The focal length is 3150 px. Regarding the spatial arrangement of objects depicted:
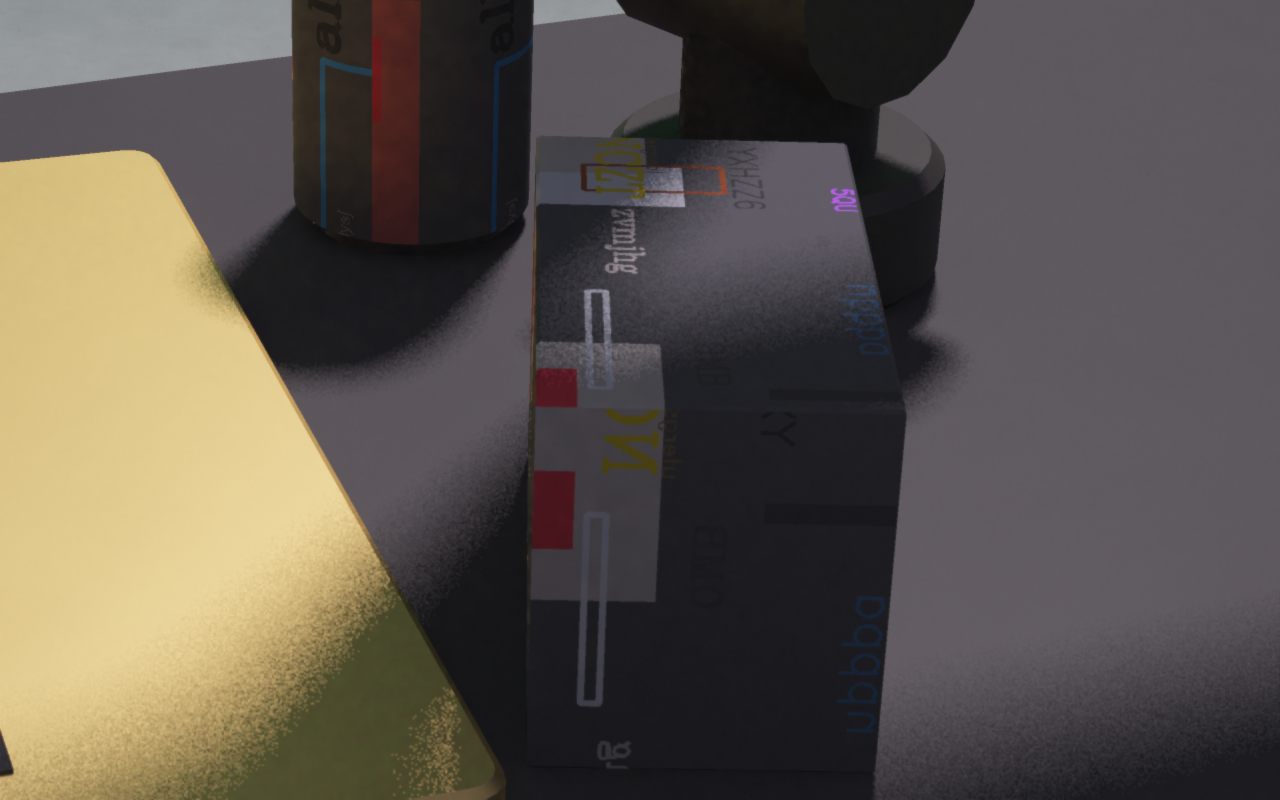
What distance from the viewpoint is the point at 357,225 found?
0.84 m

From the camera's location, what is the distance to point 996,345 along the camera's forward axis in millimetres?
809

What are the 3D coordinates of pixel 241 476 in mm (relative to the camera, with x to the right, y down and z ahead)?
(-90, 17, 707)

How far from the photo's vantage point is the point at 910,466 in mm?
749

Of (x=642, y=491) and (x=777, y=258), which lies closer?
(x=642, y=491)

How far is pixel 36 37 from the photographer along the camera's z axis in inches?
134.78

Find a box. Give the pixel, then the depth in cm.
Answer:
[707,459], 59.8 cm

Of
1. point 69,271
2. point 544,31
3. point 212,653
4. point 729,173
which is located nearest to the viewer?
point 212,653

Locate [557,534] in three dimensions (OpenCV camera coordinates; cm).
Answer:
(-1.6, 2.6, 60.5)

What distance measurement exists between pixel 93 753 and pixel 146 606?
5.5 centimetres

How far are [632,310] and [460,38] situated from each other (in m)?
0.20

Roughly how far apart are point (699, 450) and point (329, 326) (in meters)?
0.23

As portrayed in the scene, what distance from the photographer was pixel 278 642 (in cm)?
64.6

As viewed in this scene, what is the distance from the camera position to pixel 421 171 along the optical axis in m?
0.83

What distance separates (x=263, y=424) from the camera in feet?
2.39

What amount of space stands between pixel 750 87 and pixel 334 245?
126mm

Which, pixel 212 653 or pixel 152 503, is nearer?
pixel 212 653

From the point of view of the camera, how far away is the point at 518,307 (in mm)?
818
